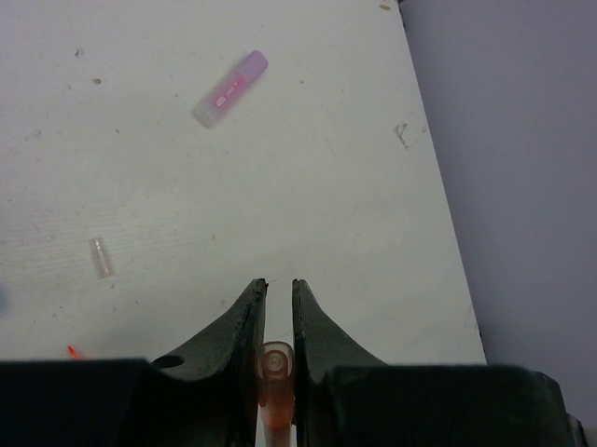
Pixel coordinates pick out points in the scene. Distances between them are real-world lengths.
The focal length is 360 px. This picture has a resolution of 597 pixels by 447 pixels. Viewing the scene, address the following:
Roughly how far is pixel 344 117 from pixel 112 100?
302mm

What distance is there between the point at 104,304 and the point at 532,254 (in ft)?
2.076

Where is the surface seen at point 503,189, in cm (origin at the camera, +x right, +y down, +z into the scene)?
(34.6, -6.4, 62.9)

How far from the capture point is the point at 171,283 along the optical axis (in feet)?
1.083

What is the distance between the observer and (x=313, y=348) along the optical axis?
82 millimetres

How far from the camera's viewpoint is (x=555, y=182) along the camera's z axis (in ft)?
1.870

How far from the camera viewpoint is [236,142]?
399 mm

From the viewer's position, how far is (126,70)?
0.337m

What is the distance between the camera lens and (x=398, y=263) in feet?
1.761

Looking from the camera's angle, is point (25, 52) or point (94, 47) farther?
point (94, 47)

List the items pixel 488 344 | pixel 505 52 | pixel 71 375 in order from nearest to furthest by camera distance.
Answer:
pixel 71 375, pixel 505 52, pixel 488 344

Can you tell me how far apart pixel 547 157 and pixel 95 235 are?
63.4 cm

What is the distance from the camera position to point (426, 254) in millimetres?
585

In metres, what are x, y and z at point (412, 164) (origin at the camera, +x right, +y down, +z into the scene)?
(0.180, -0.103, 0.603)

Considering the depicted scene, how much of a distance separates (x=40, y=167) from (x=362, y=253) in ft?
1.195

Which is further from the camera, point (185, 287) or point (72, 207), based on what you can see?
point (185, 287)

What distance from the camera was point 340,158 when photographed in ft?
1.633
